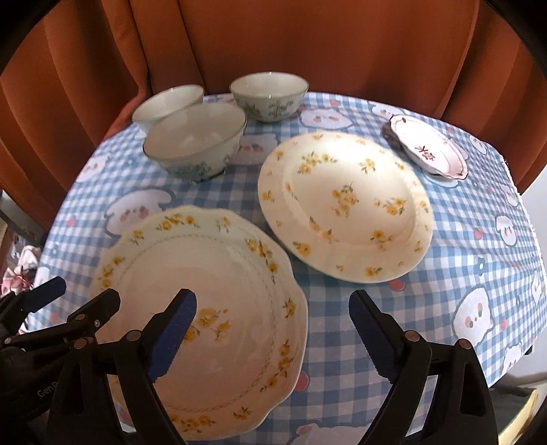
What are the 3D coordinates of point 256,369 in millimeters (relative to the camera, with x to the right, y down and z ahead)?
(-13, 109, 144)

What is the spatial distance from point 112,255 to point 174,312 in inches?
5.81

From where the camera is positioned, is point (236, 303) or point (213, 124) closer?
point (236, 303)

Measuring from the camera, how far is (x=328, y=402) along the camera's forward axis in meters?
0.139

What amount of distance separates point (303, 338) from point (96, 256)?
0.266m

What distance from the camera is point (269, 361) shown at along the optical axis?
0.472 feet

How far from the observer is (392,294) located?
0.184m

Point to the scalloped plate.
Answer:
(202,308)

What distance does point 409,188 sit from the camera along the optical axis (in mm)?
211

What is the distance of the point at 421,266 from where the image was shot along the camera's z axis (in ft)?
0.649

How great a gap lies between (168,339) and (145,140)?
228 millimetres

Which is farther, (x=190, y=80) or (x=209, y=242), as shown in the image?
(x=190, y=80)

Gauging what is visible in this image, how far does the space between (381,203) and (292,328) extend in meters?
0.179

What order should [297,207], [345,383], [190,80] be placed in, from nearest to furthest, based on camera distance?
[345,383] < [297,207] < [190,80]

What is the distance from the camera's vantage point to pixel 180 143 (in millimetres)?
241

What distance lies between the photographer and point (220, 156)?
19.9cm

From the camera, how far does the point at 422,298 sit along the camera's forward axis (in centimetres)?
18.0

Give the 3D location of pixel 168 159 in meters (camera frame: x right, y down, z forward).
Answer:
(-0.100, -0.072, 0.176)

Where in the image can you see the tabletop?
(461, 240)
